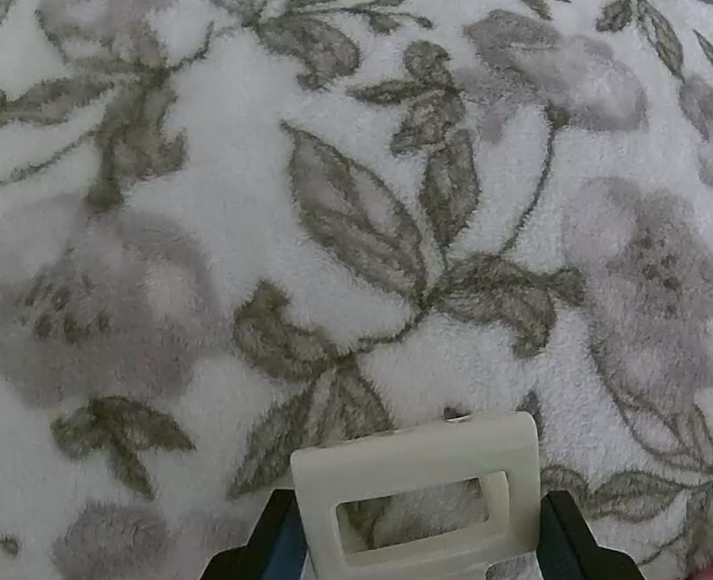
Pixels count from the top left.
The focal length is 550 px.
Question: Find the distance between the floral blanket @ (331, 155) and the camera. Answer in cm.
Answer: About 14.7 cm.

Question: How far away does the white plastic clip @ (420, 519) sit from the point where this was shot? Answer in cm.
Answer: About 12.7 cm.

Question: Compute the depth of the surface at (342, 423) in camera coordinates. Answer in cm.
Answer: About 13.0 cm.

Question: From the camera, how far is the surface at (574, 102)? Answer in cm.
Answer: About 16.4 cm.

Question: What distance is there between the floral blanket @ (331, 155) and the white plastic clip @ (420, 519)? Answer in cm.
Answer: About 9.9 cm.

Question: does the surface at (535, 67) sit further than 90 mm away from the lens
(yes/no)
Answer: Yes.

